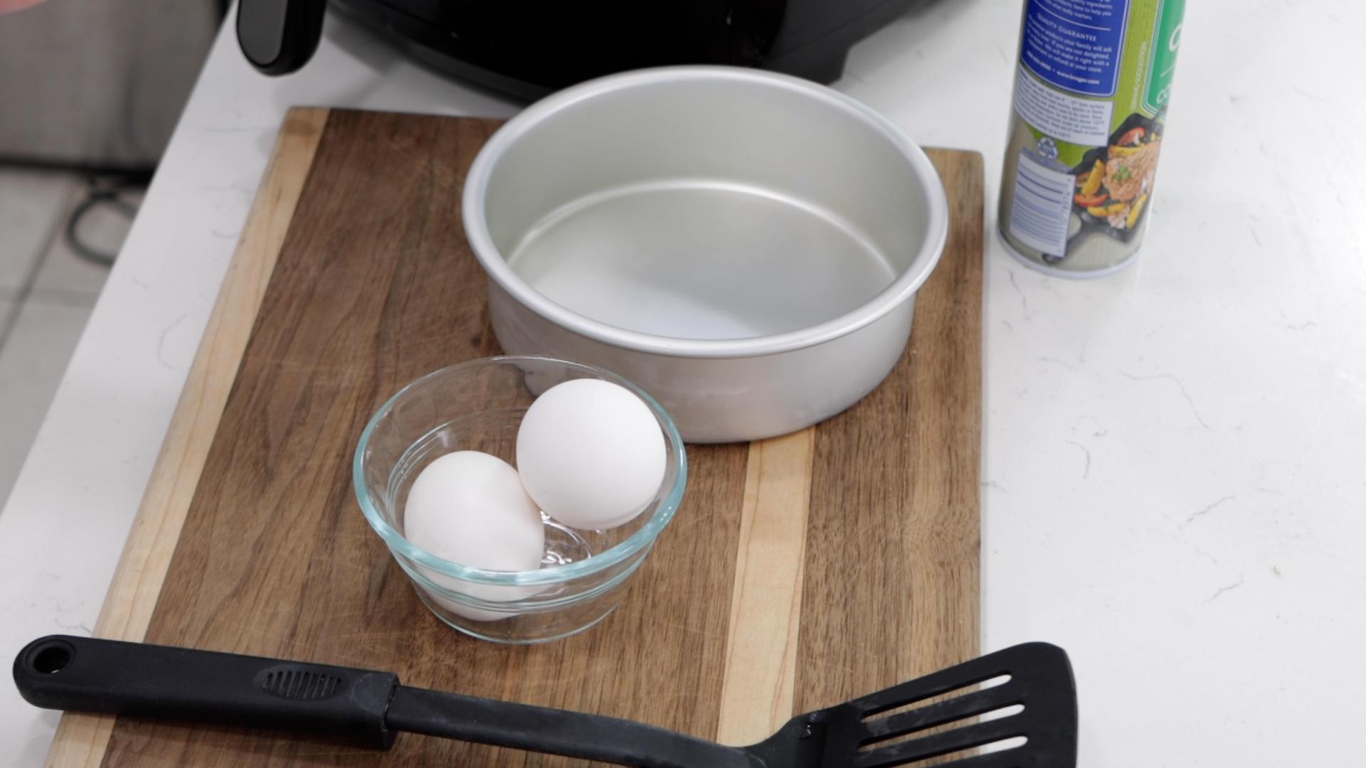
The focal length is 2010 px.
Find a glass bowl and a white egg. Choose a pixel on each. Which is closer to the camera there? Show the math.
Glass bowl: at (495, 431), depth ≈ 65.8 cm
White egg: at (474, 526), depth ≈ 59.0 cm
Compare the depths: 59.0 < 65.8
Closer to the camera: white egg
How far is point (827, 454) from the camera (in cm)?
66.7
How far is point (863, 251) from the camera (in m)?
0.74
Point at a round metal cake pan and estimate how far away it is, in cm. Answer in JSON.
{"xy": [709, 240], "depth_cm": 74.6}
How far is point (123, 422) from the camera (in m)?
0.69
